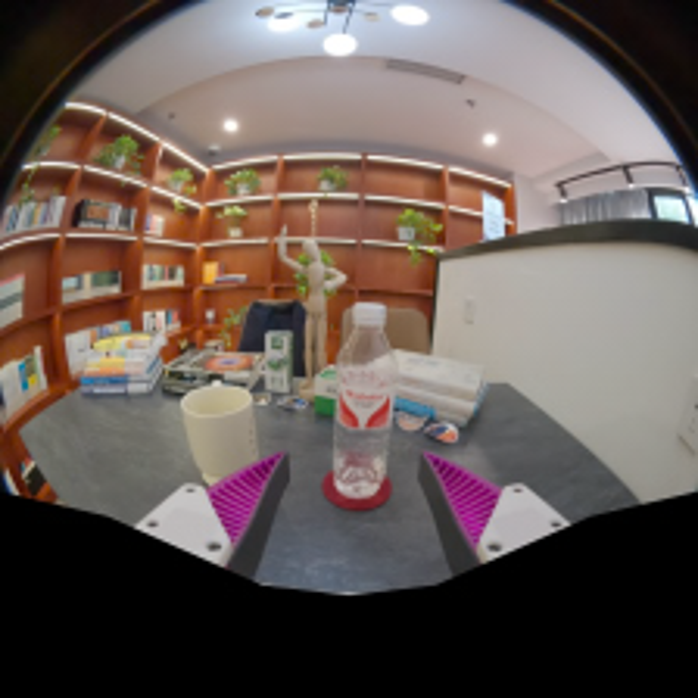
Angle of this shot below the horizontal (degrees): 14°
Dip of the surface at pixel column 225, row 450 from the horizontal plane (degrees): 89°
